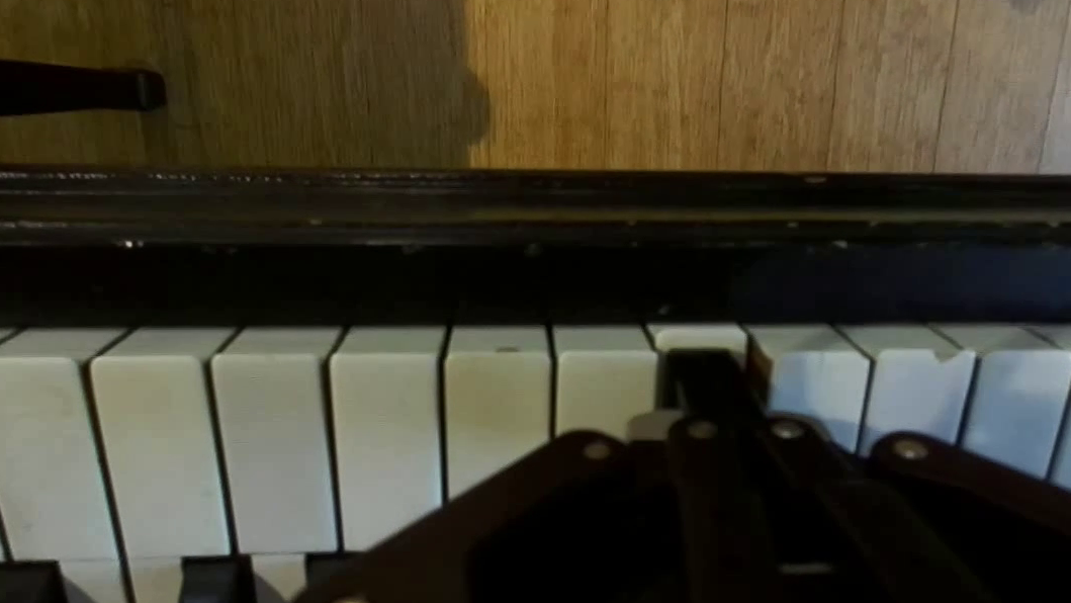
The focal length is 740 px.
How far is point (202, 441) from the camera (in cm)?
15.6
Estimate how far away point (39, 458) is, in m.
0.15
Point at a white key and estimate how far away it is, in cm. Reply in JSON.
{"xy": [387, 355], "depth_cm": 15.4}
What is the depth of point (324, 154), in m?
0.86
